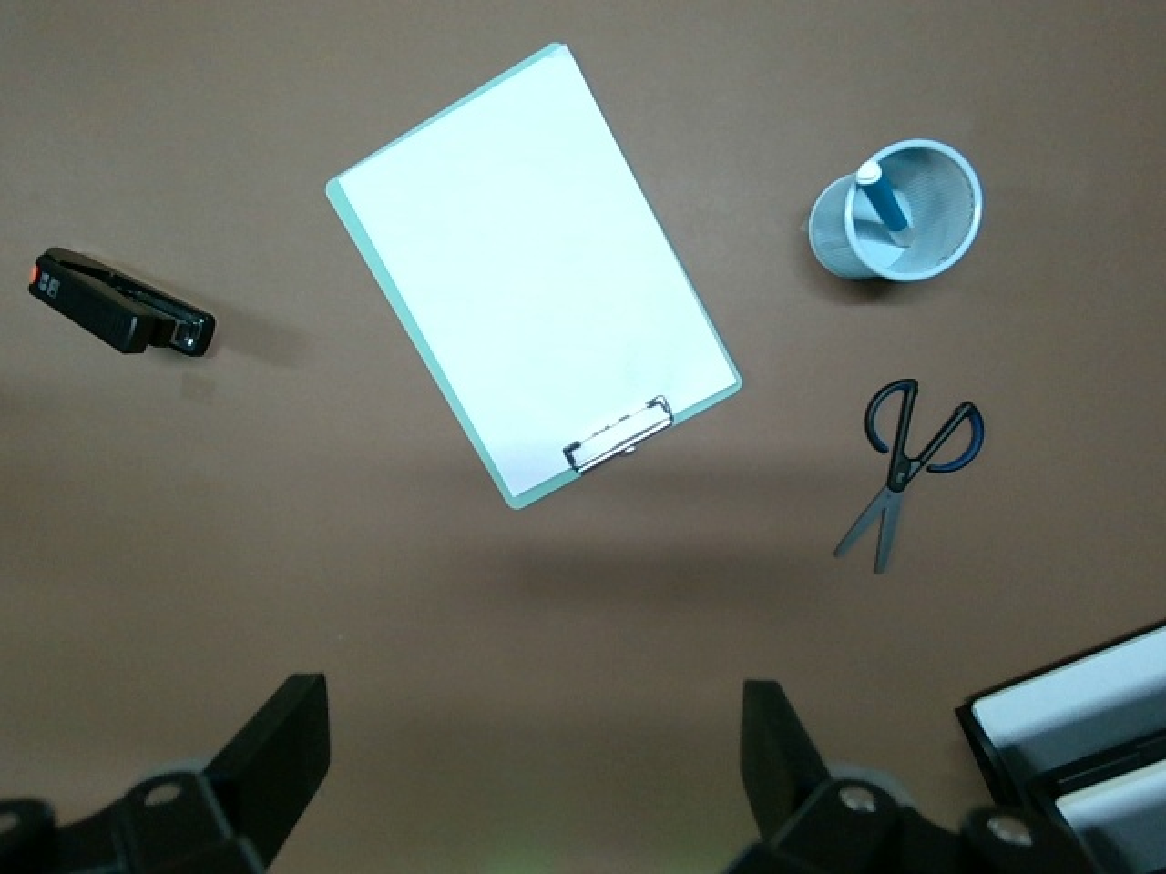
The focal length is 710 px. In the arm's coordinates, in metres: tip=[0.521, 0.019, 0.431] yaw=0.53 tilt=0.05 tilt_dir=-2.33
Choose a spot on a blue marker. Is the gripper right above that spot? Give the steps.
Blue marker: at (868, 177)
Where the gripper would land: (595, 445)
Offset right in the picture ≈ 0.177 m
Offset up in the picture ≈ 0.185 m
Picture right, in the arm's axes = (cos(yaw), sin(yaw)) = (cos(0.53), sin(0.53)) = (0.863, 0.506)
Picture up, in the arm's axes = (-sin(yaw), cos(yaw)) = (-0.506, 0.863)
Move = offset right · picture right + offset up · picture up = 0.177 · (0.863, 0.506) + 0.185 · (-0.506, 0.863) = (0.059, 0.249) m
Goal = tip + move = (0.521, 0.019) + (0.059, 0.249) = (0.580, 0.268) m
Length of the move = √(0.059² + 0.249²) = 0.256 m
Lined up (within 0.02 m)? 0.256 ≥ 0.02, so no
